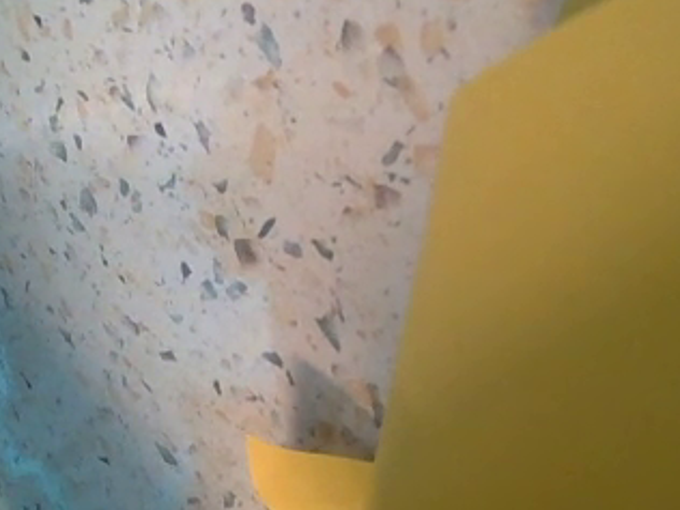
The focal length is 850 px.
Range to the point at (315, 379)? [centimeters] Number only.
8.5
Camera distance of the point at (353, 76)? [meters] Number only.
0.069
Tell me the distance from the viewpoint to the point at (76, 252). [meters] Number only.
0.112
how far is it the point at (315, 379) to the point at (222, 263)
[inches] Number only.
0.6
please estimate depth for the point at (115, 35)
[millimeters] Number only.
90
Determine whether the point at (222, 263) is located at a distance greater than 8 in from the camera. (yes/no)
No.
